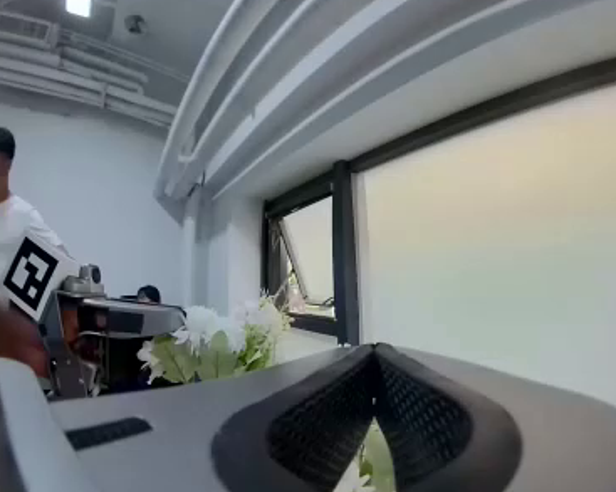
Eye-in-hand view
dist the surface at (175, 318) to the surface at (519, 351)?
About 0.954 m, straight-line.
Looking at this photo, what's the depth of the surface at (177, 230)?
It's roughly 2.396 m from the lens.
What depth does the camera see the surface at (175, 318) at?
Maybe 0.272 m.
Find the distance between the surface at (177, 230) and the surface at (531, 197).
Best guess: 2.659 m.
